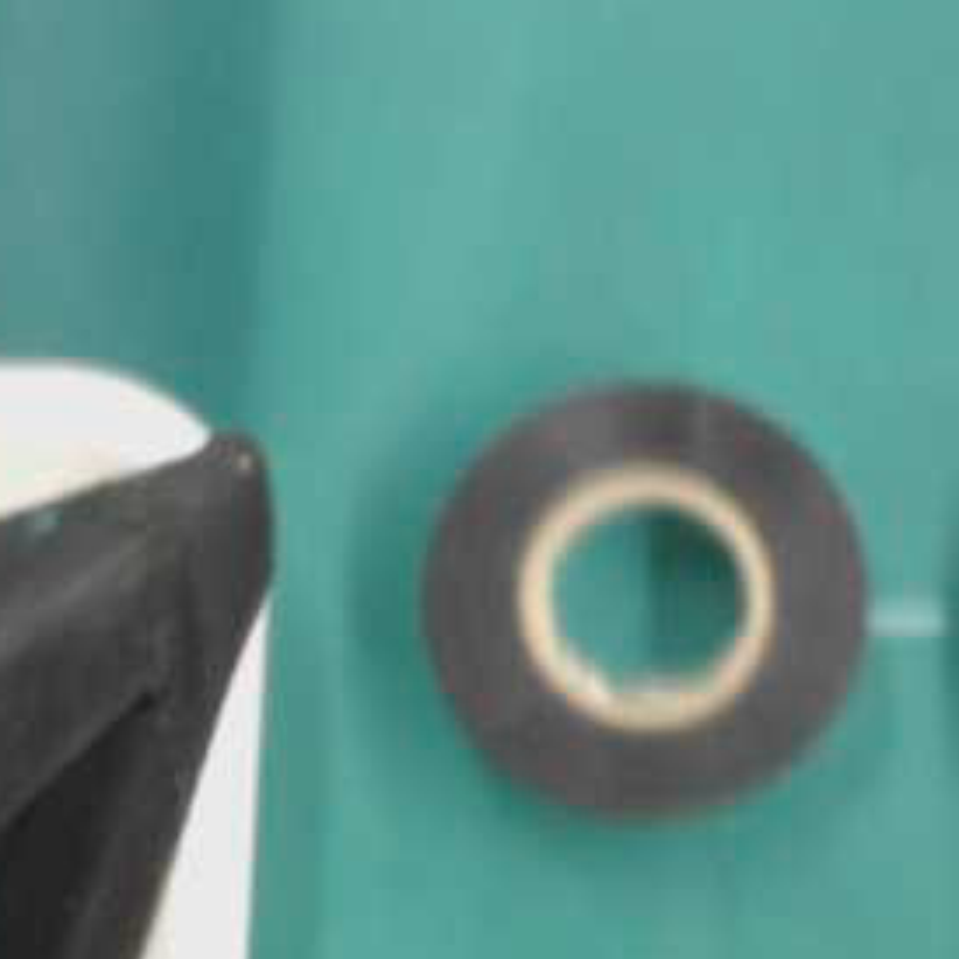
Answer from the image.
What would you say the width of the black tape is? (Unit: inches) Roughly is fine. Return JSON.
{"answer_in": 3}
